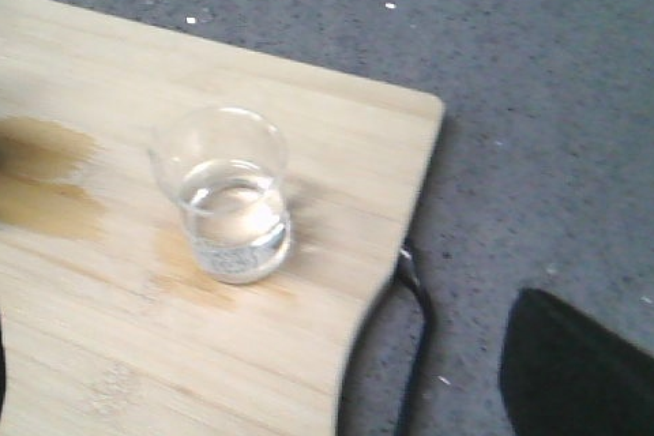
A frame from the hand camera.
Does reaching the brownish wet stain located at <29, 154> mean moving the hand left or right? Left
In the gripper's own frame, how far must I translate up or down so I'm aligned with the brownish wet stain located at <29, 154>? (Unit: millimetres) 42 millimetres down
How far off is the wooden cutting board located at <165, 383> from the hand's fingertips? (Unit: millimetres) 153 millimetres
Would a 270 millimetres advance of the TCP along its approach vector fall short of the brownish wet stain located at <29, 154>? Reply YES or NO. NO
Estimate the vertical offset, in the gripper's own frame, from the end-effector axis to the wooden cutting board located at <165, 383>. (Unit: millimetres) 98 millimetres down
